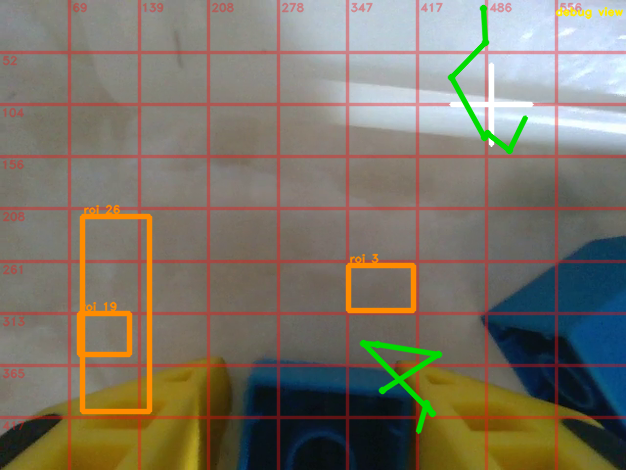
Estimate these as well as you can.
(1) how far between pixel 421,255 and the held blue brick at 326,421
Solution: ~4.7 centimetres
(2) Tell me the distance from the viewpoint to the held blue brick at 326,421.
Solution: The depth is 8.8 centimetres.
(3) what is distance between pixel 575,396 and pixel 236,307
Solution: 7.8 centimetres
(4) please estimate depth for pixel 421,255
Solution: Maybe 10.0 centimetres.
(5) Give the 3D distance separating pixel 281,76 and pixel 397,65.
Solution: roughly 3.2 centimetres
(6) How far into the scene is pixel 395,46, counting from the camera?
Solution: Around 10.6 centimetres.
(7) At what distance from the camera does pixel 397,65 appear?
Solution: Roughly 10.6 centimetres.
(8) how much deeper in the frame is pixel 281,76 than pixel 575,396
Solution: I'd say 2.4 centimetres.
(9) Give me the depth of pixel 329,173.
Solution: I'd say 10.2 centimetres.
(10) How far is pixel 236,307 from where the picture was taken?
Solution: I'd estimate 9.7 centimetres.
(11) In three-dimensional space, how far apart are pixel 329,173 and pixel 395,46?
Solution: I get 4.1 centimetres.
